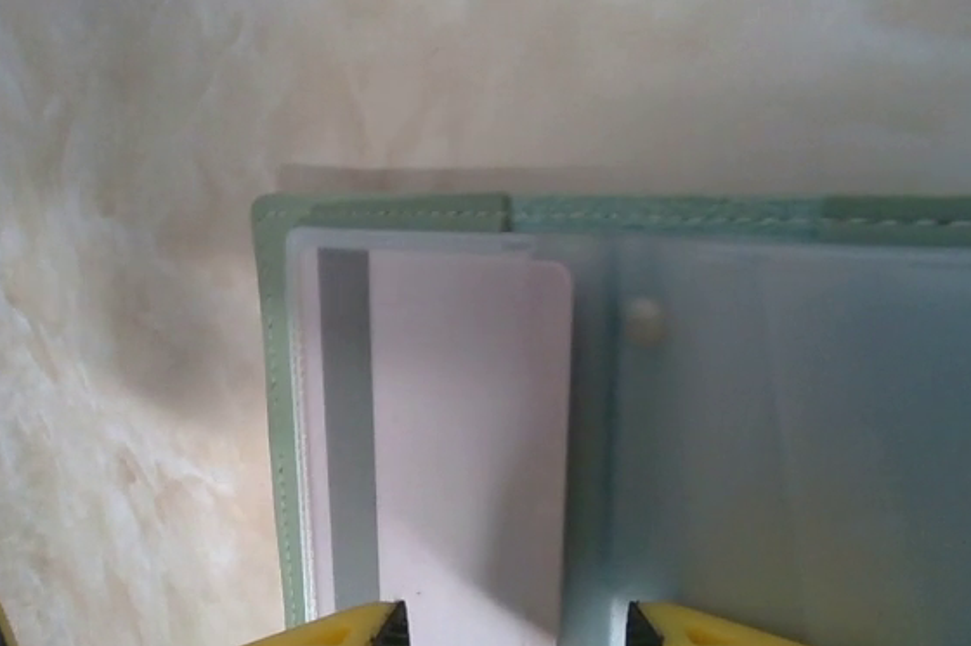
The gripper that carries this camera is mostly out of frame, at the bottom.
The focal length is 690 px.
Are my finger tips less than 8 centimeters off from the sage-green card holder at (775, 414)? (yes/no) yes
